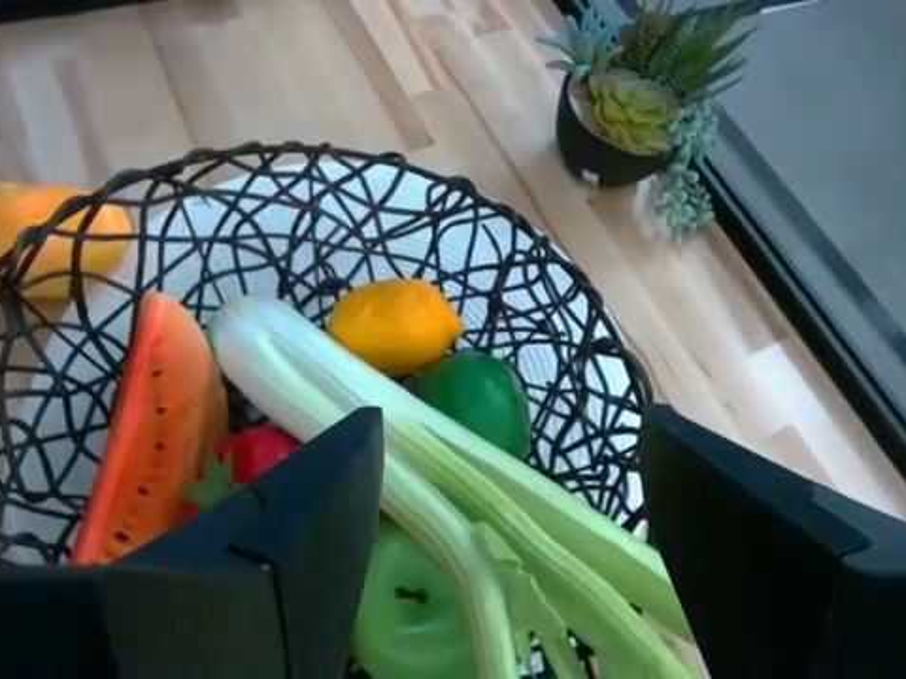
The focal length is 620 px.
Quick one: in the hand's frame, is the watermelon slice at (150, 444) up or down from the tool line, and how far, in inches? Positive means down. 3.3
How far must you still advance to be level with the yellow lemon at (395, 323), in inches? 8.7
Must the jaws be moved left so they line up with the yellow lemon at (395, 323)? yes
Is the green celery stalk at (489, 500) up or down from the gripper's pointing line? down
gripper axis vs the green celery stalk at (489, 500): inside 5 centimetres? no
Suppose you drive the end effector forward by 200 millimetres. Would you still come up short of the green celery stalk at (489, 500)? no
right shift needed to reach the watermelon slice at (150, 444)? no
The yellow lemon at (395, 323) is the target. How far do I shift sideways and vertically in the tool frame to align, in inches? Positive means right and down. -2.0, 2.1
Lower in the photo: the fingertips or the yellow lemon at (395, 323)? the fingertips
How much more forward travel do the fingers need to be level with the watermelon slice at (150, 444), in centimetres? 14.4
